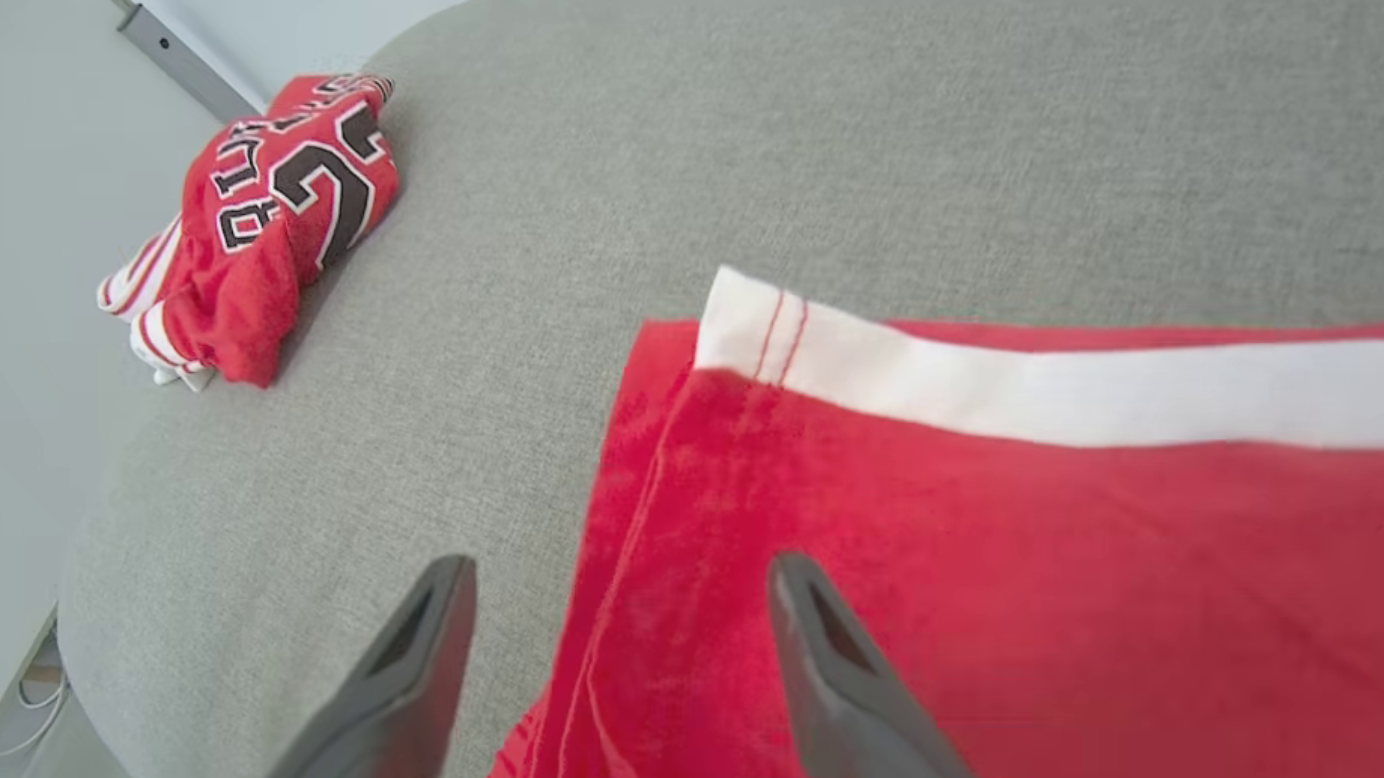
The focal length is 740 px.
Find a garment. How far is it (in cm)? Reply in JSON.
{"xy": [291, 188], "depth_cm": 32.1}
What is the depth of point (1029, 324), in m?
0.170
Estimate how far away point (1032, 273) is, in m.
0.175
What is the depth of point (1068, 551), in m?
0.140
